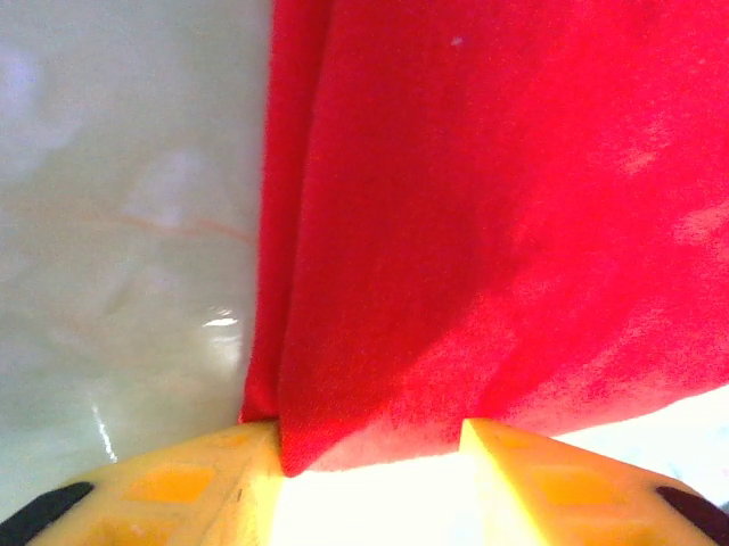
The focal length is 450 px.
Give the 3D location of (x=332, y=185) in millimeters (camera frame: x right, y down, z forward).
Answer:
(-5, -13, 69)

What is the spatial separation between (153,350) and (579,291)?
0.277 feet

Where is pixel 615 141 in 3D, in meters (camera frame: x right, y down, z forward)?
(0.048, -0.025, 0.084)

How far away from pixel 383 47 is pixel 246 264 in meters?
0.04

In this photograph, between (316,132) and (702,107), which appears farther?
(702,107)

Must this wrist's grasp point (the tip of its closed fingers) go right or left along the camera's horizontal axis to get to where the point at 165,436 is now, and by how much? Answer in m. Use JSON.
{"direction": "left", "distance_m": 0.038}

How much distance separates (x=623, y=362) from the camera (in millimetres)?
109

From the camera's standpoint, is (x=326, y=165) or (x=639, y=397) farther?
(x=639, y=397)

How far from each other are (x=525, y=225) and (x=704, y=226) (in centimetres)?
5.1

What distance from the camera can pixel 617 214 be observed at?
0.09 m

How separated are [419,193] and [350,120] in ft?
0.05

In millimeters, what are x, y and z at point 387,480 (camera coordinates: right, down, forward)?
(6, 54, 116)

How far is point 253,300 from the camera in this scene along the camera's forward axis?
0.250ft

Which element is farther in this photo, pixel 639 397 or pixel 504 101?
pixel 639 397

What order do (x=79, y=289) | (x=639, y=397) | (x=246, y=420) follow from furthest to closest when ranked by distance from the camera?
(x=639, y=397) → (x=246, y=420) → (x=79, y=289)

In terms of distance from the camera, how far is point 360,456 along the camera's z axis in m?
0.10

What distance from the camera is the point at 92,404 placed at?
73 mm

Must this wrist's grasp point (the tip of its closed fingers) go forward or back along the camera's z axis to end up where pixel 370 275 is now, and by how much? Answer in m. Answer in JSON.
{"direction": "back", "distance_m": 0.019}

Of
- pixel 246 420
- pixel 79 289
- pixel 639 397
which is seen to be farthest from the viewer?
pixel 639 397

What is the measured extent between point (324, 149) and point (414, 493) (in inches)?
4.07

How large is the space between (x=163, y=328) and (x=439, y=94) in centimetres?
5.6

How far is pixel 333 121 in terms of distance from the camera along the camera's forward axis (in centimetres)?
6.5

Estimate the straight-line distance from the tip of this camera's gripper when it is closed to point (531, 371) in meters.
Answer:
0.04

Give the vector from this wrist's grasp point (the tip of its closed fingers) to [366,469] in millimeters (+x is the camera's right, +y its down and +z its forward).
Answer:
(-1, 17, 11)

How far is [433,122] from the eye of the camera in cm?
6.9

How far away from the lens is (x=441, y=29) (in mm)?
63

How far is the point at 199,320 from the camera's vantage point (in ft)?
0.24
